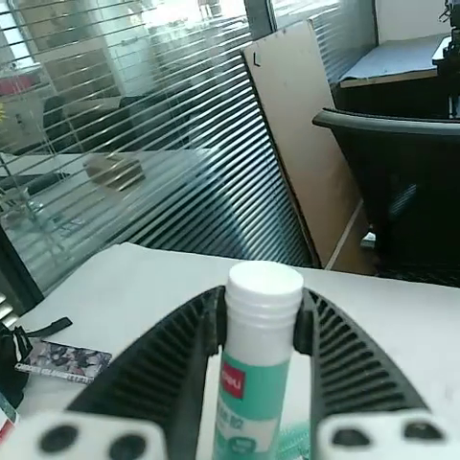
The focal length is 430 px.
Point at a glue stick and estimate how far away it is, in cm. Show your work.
Location: (258, 356)
Endpoints: (221, 358), (288, 363)
Size in the image = sqrt((288 - 221)^2 + (363 - 358)^2) = 67 px
True size ≈ 2.1 cm
Distance = focal length * true size / size in the image = 430 * 2.1 / 67 = 13.5 cm
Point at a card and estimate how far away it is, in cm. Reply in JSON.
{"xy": [62, 359], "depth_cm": 53.8}
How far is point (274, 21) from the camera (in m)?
1.05
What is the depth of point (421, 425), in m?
0.08
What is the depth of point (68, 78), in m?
0.73
